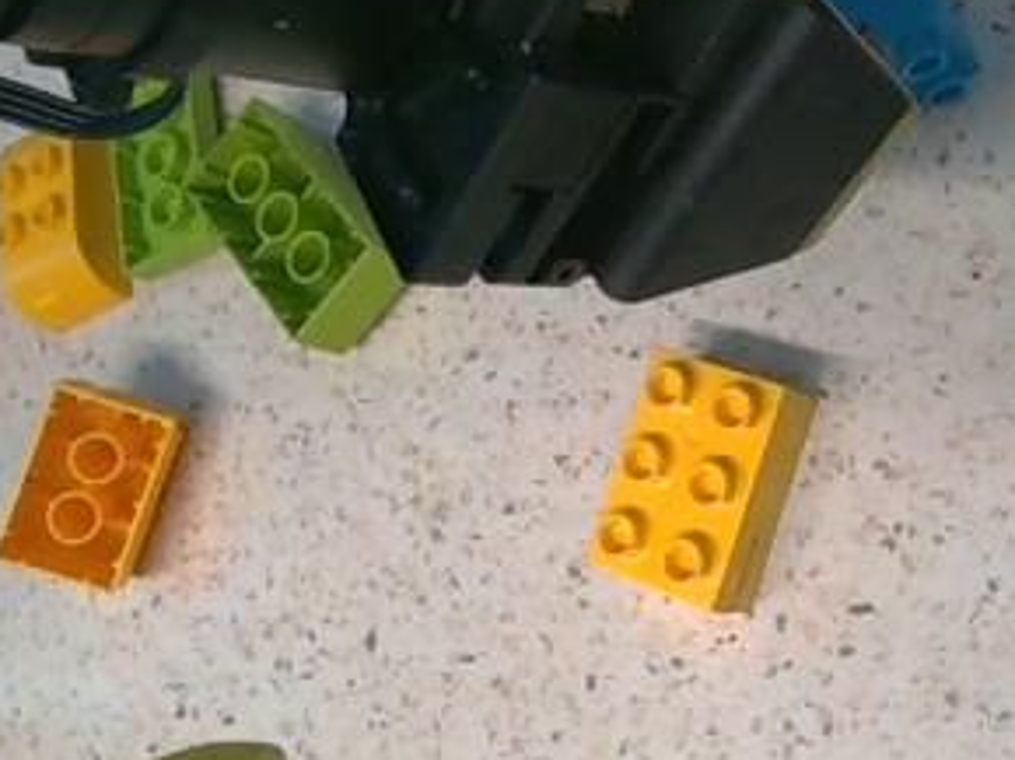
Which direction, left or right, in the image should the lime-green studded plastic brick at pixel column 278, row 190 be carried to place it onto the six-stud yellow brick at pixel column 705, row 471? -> right
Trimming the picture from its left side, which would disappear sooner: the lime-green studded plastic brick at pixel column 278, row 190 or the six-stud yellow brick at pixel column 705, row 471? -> the lime-green studded plastic brick
